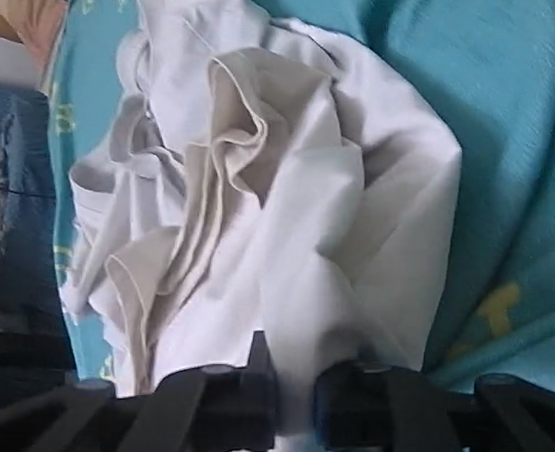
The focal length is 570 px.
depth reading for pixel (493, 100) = 0.20m
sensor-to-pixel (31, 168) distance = 1.05m
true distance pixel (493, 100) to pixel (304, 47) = 0.10m
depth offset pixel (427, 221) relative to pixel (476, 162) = -0.03m
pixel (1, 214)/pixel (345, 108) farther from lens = pixel (1, 214)
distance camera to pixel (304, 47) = 0.26m
